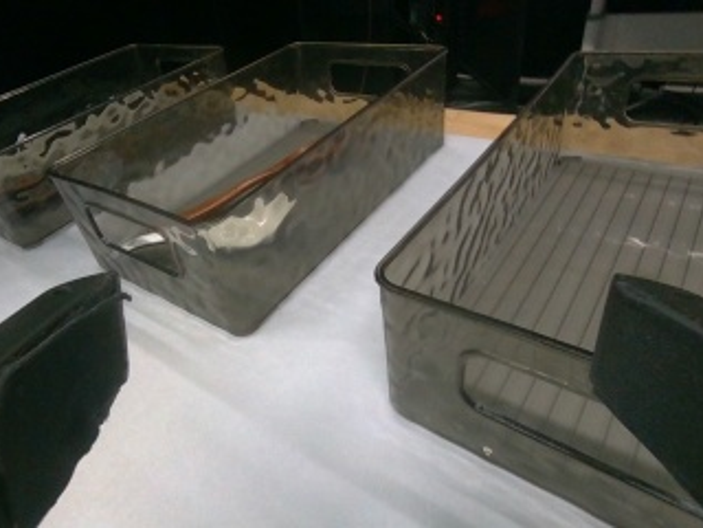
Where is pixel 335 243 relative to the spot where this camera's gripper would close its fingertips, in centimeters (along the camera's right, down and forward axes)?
(-1.0, -2.0, 19.2)

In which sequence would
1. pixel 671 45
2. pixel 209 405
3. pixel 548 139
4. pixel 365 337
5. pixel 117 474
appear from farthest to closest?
pixel 671 45 → pixel 548 139 → pixel 365 337 → pixel 209 405 → pixel 117 474

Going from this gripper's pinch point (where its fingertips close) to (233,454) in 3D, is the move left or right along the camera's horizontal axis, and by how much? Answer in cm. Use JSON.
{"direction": "left", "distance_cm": 5.0}

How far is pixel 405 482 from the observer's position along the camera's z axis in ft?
0.622

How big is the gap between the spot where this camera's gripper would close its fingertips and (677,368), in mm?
63

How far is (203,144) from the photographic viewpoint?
1.237 ft

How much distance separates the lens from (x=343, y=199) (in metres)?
0.298

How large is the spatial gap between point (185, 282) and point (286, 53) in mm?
268

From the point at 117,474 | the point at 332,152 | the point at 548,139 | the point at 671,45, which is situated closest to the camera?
the point at 117,474

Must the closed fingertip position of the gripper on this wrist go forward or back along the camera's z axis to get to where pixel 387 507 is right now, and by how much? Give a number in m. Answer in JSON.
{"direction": "forward", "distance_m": 0.070}

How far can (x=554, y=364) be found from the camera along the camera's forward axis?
141 millimetres

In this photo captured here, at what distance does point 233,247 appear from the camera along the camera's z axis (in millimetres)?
227

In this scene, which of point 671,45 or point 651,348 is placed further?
point 671,45

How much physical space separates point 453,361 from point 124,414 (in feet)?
0.533

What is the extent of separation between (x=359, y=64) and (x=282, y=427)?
0.323 meters

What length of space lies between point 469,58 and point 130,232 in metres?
1.813

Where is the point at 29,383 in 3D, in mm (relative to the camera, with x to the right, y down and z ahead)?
(-41, 15, 57)

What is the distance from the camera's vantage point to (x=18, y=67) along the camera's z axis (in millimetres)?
660

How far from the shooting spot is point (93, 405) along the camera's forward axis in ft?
0.235

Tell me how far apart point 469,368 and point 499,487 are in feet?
0.173

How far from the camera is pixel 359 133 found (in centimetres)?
29.1

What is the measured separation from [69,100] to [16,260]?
22.9cm

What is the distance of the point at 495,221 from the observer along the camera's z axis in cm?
27.0

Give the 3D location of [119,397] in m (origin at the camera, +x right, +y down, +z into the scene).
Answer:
(-0.118, 0.068, 0.233)

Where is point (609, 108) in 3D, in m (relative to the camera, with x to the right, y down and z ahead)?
(0.174, -0.105, 0.339)

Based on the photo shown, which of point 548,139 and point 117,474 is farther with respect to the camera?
point 548,139

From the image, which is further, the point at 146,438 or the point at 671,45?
the point at 671,45
